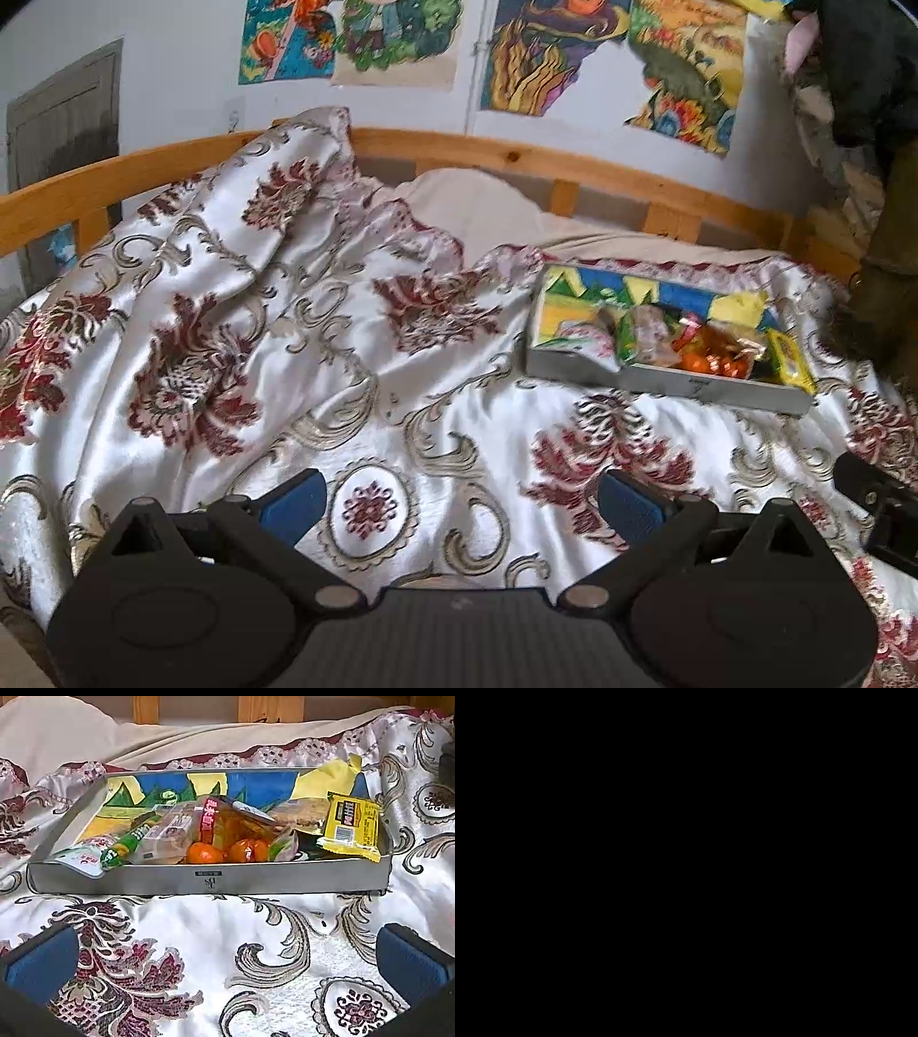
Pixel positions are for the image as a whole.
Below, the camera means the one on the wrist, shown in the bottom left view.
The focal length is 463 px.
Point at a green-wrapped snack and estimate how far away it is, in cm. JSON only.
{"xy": [130, 840], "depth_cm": 42.3}
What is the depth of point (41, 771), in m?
0.651
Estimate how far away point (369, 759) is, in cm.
62.6
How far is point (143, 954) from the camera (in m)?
0.343
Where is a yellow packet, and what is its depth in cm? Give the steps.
Location: (352, 819)
Endpoints: (324, 820), (378, 832)
Span in the image = sqrt((378 - 324)^2 + (832 - 820)^2) = 55 px
True span ≈ 5.1 cm
Depth = focal length * true span / span in the image = 463 * 5.1 / 55 = 42.9 cm
